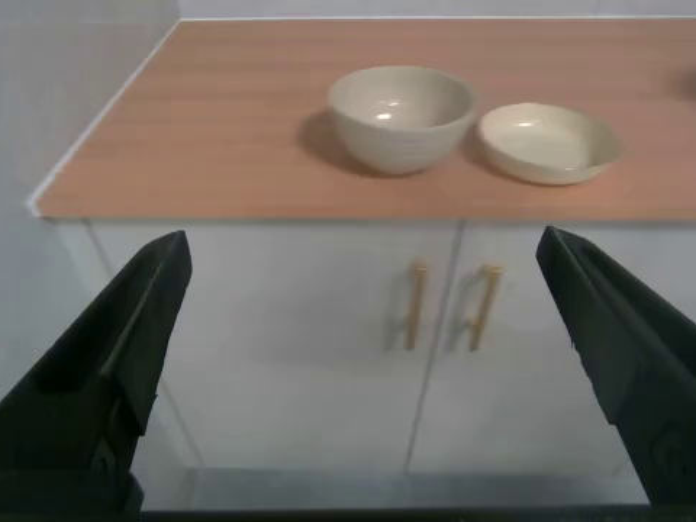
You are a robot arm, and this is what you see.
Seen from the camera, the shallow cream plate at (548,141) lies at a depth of 54 centimetres.
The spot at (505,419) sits 77 centimetres from the camera.
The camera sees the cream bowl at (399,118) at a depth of 53 centimetres.
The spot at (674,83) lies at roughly 70 centimetres from the camera.
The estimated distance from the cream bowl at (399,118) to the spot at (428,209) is 15 centimetres.
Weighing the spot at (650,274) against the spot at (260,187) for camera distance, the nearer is the spot at (260,187).
